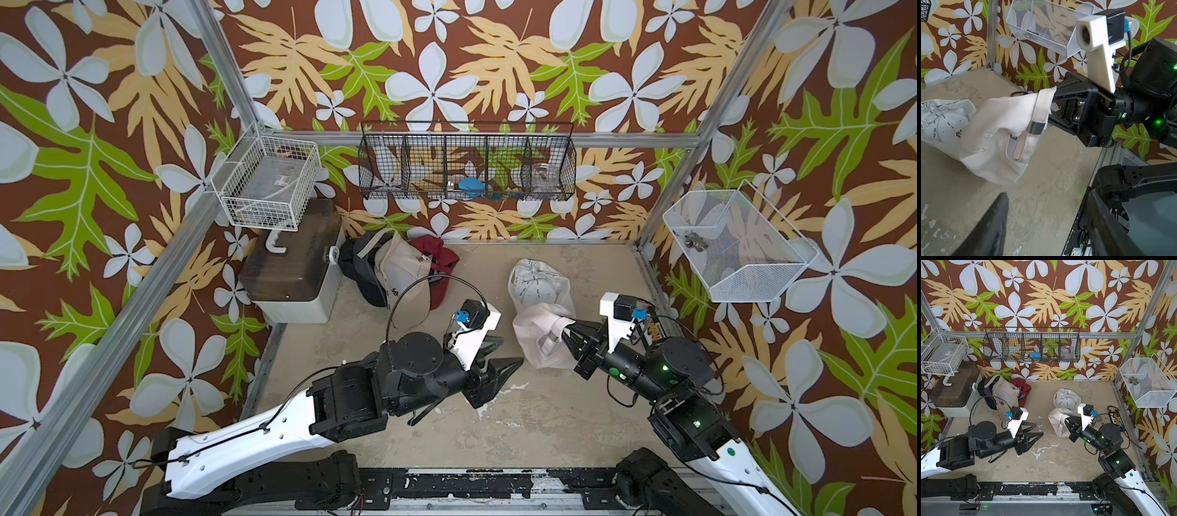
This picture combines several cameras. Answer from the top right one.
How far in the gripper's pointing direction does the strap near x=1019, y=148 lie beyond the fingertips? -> about 0.090 m
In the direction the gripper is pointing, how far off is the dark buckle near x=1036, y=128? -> about 0.092 m
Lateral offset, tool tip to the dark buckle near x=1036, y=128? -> left by 0.015 m
